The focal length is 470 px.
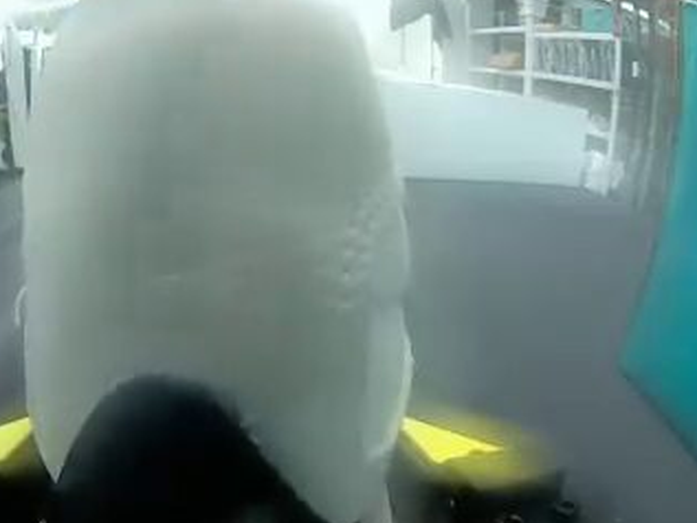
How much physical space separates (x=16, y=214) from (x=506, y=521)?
38.5 centimetres

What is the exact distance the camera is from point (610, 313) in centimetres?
23.5

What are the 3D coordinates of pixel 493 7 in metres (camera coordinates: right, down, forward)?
(1.844, -2.823, 4.605)

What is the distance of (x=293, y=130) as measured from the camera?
0.06m

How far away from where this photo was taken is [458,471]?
0.08m

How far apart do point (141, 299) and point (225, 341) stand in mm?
12

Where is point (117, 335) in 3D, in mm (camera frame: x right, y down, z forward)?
(-30, 10, 55)

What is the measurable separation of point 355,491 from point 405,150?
0.43m

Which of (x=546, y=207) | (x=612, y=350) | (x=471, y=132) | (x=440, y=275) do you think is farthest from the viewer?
(x=471, y=132)

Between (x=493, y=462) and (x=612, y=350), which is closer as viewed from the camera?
(x=493, y=462)

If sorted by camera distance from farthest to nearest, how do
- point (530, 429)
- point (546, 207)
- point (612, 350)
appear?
point (546, 207), point (612, 350), point (530, 429)

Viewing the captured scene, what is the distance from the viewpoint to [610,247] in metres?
0.34

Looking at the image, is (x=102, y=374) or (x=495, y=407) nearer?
(x=102, y=374)

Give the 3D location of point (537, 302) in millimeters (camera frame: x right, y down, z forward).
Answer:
(105, 21, 239)

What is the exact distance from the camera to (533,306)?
0.770 feet

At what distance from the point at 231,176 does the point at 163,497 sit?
0.04 meters

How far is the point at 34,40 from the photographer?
1563 millimetres

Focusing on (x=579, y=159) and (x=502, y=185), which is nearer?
(x=502, y=185)

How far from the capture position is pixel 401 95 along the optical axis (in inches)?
17.37

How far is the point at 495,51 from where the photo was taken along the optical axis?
14.787ft

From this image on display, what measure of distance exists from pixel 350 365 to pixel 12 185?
47.8 centimetres

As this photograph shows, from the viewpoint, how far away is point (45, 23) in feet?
4.82

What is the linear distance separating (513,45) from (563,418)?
4.84 metres
